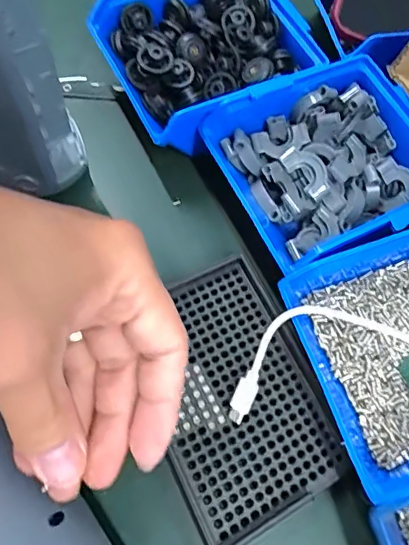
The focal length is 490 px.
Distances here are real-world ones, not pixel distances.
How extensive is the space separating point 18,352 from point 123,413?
0.07 meters

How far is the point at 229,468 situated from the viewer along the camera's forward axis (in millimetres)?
268

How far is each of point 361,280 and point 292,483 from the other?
12.0 centimetres

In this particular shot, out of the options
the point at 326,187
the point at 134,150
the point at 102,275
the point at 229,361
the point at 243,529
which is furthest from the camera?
the point at 134,150

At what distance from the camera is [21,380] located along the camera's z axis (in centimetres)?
16.7

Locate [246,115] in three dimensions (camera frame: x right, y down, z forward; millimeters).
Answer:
(27, -103, 309)

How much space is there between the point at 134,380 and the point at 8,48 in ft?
0.52

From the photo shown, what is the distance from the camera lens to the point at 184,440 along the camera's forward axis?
0.27 m

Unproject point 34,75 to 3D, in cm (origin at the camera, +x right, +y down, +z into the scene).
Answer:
(-8.5, -10.0, 24.4)

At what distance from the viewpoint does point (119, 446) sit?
0.701 ft

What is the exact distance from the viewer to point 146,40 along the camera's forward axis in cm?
32.9

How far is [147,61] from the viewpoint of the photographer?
1.049ft

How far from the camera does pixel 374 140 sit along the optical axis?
0.33 metres

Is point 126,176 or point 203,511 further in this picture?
point 126,176

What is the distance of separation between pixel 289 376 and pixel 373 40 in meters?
0.24

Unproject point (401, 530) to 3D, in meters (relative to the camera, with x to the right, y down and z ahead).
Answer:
(0.103, 0.133, 0.265)

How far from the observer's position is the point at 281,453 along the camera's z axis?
27.2cm

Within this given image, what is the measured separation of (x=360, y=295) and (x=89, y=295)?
17.9cm

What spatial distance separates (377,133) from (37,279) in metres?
0.25

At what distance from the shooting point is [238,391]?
0.27 metres

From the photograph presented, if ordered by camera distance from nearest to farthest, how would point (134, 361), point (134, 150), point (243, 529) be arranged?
point (134, 361)
point (243, 529)
point (134, 150)

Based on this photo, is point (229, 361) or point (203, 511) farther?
point (229, 361)

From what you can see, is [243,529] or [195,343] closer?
[243,529]
